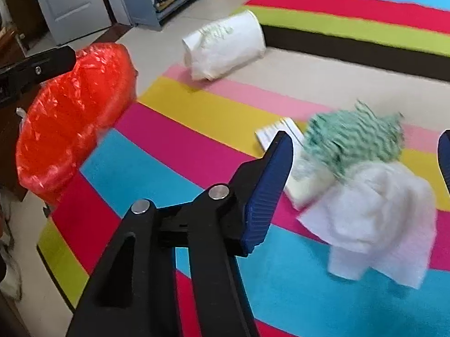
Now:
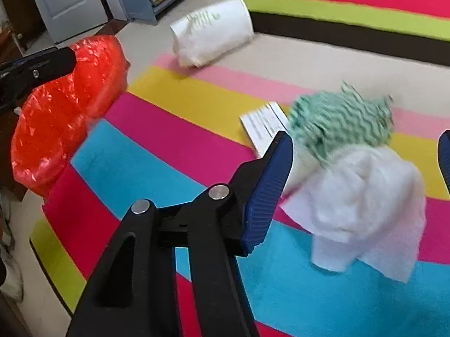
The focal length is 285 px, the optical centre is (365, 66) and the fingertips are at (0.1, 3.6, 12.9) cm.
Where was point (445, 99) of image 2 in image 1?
out of view
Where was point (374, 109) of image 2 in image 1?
[386, 126]
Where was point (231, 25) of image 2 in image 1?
[243, 39]
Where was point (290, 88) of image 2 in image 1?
[304, 105]
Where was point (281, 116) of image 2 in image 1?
[296, 131]
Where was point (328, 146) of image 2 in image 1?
[345, 163]
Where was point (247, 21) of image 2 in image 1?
[258, 35]
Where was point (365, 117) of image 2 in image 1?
[378, 134]
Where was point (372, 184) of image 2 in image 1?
[389, 199]
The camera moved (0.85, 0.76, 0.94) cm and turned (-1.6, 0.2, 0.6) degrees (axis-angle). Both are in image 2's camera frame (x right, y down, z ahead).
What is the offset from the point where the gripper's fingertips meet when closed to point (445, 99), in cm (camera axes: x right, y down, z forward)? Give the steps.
Match in image 1: out of view, so can't triangulate
Depth by eye ≈ 22.7 cm
Right of the camera ≈ 6.6 cm
Down from the camera ≈ 2.7 cm
From the fingertips = (right, down, depth) - fingertips = (6.6, 2.7, 22.7) - (0.1, 3.6, 12.9) = (6.5, -0.9, 9.8) cm
If I closed now, would that point be between the fingertips? no
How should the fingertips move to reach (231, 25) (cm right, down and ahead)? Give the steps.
Match in image 1: (243, 39)
Lens distortion: too large to triangulate
Depth by eye ≈ 26.0 cm
Right of the camera ≈ -13.4 cm
Down from the camera ≈ -4.2 cm
From the fingertips = (right, down, depth) - fingertips = (-13.4, -4.2, 26.0) - (0.1, 3.6, 12.9) = (-13.5, -7.8, 13.1) cm
If I closed now, would that point be between the fingertips? no
